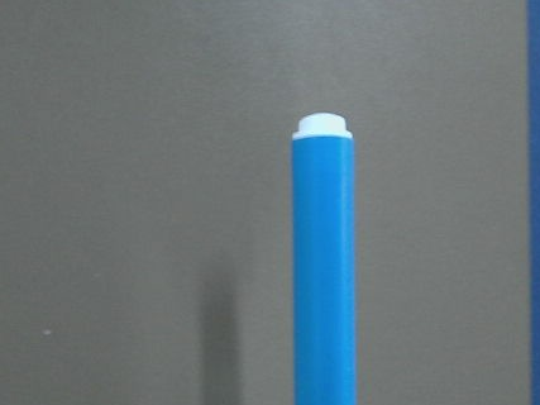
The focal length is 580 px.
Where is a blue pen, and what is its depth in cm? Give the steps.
Position in the image: (321, 141)
Edge pixels: (295, 309), (353, 308)
Size in the image = √((353 − 295)² + (309 − 308)²) = 58 px
Real size ≈ 1.3 cm
Depth = focal length × real size ÷ size in the image = 580 × 1.3 ÷ 58 = 13.0 cm
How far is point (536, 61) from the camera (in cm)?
26.7
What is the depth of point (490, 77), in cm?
26.5
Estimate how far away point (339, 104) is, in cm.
25.7
